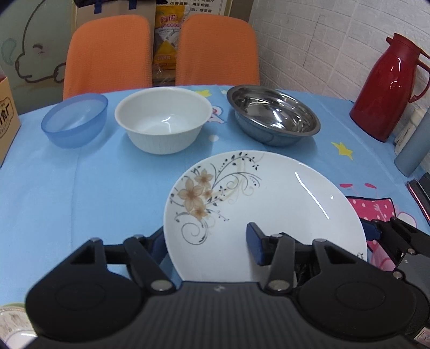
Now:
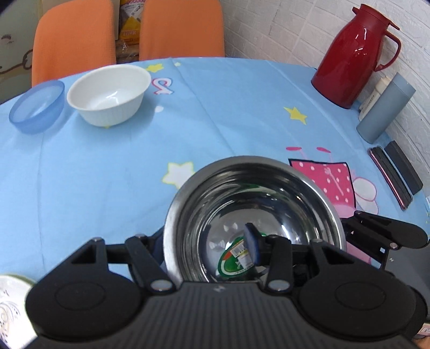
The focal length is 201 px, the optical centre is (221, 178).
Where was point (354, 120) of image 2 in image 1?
[391, 154]
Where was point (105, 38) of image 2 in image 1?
[142, 59]
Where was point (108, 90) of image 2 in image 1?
[157, 112]
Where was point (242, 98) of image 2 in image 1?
hidden
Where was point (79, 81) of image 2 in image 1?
[129, 98]
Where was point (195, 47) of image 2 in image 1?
[231, 76]
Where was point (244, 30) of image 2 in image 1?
[278, 60]
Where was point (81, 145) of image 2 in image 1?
[127, 170]
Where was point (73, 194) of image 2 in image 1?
[119, 225]
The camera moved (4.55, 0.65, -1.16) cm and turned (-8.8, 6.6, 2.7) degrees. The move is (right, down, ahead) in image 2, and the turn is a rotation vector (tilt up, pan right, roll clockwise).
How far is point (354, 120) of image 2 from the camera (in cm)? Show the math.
Same point in image 1: (391, 154)
Lens distortion: too large to triangulate
Estimated depth ≈ 42.0 cm
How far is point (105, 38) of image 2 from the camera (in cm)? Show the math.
Same point in image 1: (142, 59)
Lens distortion: too large to triangulate
Estimated depth ≈ 49.4 cm
